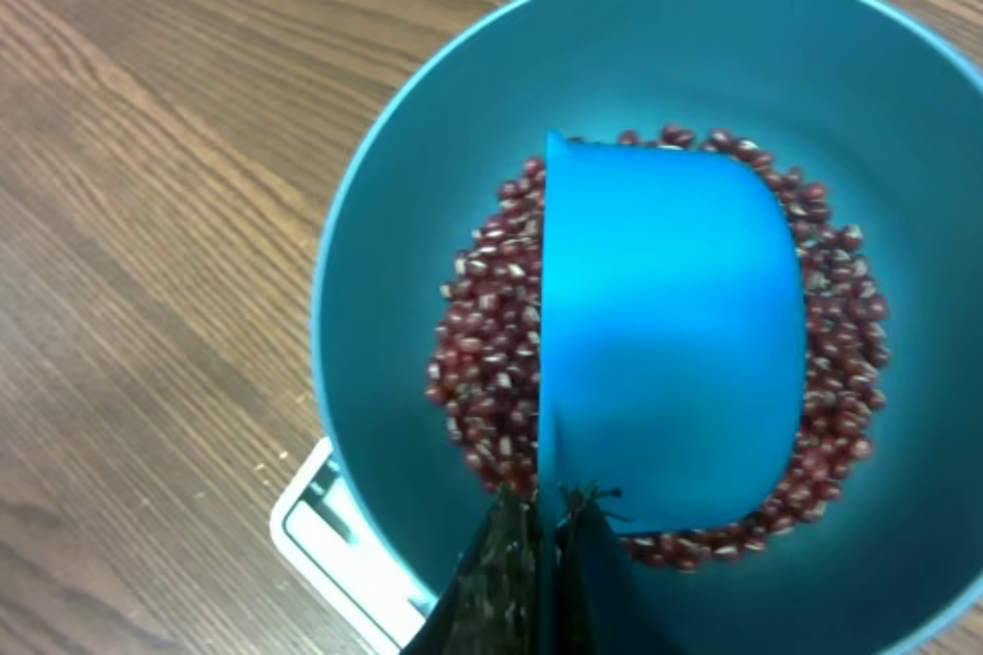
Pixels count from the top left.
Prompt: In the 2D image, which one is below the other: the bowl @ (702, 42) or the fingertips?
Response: the fingertips

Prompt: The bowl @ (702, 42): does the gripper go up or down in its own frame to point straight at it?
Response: up

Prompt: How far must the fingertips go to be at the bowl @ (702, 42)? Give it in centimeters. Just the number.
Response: 14

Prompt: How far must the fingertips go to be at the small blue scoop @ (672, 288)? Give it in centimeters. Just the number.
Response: 4

